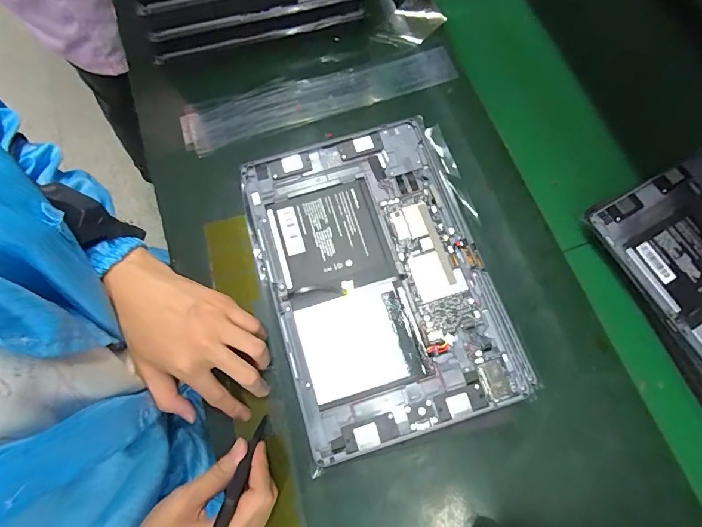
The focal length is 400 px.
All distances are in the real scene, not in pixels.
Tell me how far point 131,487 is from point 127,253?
0.194 meters

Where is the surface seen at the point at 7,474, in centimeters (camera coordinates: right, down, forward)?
(-17.7, 10.9, 20.5)

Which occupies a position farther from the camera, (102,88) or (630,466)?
(102,88)

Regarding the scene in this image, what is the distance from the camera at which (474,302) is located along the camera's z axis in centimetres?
31.8

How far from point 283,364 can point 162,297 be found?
127 mm

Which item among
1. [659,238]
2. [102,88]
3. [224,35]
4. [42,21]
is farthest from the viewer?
[102,88]

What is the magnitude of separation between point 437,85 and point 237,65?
0.841 ft

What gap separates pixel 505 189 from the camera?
43.4 cm

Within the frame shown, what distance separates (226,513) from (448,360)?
0.636ft

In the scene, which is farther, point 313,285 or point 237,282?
point 237,282

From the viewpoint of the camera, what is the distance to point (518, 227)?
1.382ft

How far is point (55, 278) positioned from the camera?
0.266 m

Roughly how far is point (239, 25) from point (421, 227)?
13.07 inches

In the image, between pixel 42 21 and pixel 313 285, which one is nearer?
pixel 313 285

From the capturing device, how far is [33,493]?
0.734ft

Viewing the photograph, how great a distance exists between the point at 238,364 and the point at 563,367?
303 millimetres

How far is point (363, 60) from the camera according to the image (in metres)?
0.510

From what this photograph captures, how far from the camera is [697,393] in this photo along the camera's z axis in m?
0.380

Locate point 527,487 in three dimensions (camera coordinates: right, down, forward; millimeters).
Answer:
(160, 203, 361)

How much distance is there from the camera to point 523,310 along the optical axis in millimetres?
401

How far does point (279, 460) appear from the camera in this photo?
366mm

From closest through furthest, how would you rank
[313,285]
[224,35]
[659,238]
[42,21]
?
[313,285] < [659,238] < [224,35] < [42,21]

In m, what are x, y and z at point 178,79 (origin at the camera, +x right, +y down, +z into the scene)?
(-0.225, -0.240, 0.520)
